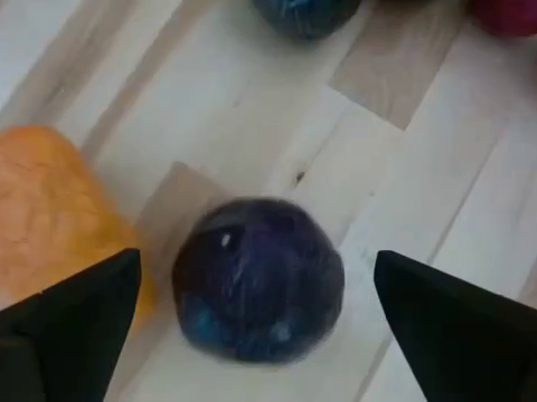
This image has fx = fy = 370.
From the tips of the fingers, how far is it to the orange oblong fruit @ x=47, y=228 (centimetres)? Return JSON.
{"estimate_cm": 7.1}
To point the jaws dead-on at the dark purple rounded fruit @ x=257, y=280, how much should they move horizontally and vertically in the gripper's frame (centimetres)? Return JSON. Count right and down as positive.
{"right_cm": -0.1, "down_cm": 0.9}
